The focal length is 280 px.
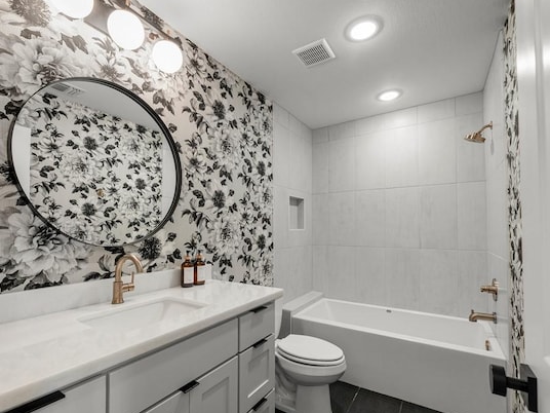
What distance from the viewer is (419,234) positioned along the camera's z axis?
9.05 feet

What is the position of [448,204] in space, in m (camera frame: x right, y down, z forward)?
(1.56, -0.01, 2.64)

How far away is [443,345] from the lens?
204 centimetres

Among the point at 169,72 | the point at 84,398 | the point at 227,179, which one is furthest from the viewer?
the point at 227,179

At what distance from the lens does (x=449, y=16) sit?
1.64m

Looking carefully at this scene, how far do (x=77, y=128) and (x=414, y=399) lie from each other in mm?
2682

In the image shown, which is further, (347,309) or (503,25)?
(347,309)

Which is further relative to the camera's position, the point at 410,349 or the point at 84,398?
the point at 410,349

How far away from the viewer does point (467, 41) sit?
1.86 m

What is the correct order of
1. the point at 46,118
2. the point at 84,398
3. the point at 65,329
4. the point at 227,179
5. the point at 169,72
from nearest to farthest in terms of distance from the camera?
the point at 84,398 < the point at 65,329 < the point at 46,118 < the point at 169,72 < the point at 227,179

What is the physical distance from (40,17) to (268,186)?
68.2 inches

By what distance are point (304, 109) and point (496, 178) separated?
165 cm

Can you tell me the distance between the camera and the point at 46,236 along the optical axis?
107 centimetres

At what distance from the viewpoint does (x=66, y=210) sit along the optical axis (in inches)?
44.5

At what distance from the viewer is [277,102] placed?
266 centimetres

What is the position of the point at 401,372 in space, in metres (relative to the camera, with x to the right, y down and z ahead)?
(0.93, 1.22, 2.13)

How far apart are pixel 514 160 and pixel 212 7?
1.73m

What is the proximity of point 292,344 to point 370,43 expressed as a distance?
6.81 feet

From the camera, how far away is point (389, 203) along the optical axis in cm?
289

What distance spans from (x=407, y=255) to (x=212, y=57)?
7.93 ft

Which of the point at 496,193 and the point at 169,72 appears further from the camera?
the point at 496,193

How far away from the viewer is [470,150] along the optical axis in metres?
2.56

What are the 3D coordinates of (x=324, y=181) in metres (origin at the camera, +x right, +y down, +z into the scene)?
(0.56, -0.28, 3.26)
